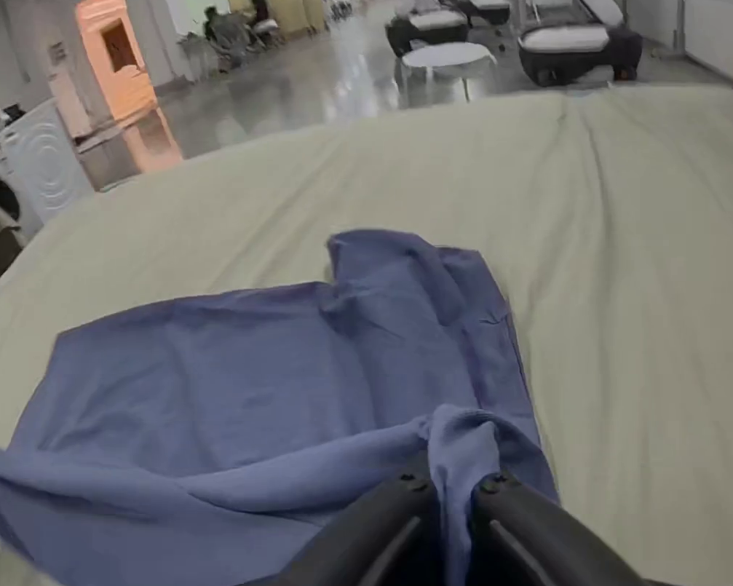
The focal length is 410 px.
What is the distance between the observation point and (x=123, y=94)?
6322mm

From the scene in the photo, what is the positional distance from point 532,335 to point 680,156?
0.41m

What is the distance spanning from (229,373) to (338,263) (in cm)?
15.2

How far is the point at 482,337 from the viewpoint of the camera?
327 millimetres

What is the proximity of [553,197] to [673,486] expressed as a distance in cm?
36.3

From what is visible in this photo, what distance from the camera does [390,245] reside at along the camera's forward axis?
0.40m

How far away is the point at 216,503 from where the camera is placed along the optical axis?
27.3 centimetres

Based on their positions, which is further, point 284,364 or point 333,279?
point 333,279

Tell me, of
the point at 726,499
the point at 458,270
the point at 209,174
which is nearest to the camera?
the point at 726,499

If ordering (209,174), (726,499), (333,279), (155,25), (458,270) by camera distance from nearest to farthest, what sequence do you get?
(726,499), (458,270), (333,279), (209,174), (155,25)

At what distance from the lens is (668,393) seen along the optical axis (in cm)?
23.9

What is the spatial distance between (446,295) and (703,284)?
0.24 m

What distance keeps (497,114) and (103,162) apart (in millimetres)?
4688

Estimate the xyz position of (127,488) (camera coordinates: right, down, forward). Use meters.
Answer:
(-0.181, 0.138, 0.254)

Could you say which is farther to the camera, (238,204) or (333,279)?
(238,204)

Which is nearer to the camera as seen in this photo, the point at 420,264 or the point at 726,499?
the point at 726,499

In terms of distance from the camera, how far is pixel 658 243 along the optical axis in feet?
1.15

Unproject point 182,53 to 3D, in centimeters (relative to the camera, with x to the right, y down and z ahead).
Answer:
(-329.5, -390.5, 589.9)

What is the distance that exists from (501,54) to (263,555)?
3543mm

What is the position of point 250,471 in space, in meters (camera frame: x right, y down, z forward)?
(-0.088, 0.127, 0.280)

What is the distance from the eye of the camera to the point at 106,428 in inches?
14.81

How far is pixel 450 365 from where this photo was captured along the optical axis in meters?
0.31

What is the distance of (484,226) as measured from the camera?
1.474ft
